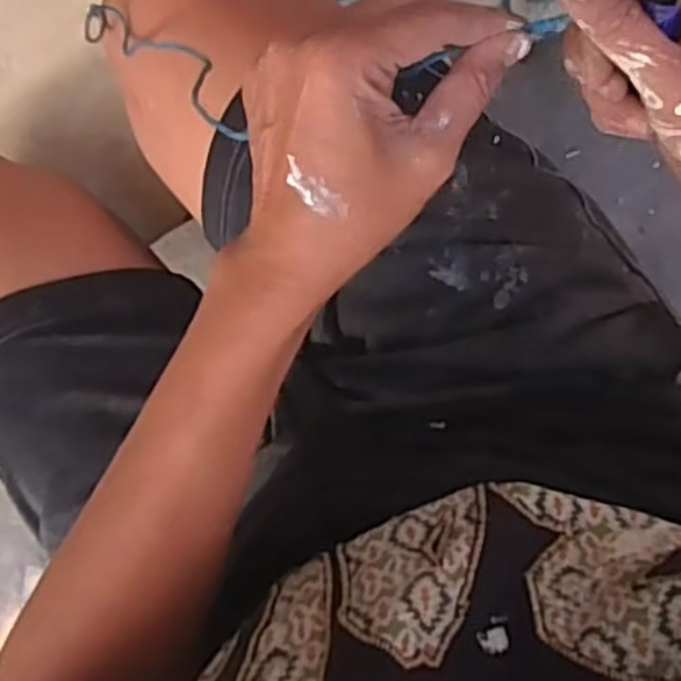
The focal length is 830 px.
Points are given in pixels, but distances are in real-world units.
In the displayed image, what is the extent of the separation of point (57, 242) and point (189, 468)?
0.892 feet

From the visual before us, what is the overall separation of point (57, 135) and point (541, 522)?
478mm

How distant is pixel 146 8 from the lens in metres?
0.458

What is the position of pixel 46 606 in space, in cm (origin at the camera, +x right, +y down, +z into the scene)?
(-10.8, 9.5, 33.2)

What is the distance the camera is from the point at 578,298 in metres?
0.427

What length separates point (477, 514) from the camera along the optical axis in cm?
29.8

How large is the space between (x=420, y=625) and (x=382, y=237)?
12.4cm

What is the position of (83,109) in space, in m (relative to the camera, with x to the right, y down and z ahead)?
(-0.192, -0.176, 0.606)

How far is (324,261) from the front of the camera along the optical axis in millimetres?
289

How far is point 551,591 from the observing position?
0.926ft

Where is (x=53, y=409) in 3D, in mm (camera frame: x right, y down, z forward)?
(-166, 36, 501)

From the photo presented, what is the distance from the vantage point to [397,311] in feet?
1.428

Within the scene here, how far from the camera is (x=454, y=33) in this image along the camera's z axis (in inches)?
10.84

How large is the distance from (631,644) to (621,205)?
509mm

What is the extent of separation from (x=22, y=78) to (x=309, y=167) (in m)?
0.423

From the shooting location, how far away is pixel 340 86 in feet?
0.861

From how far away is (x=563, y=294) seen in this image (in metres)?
0.427

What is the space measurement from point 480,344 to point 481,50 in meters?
0.186
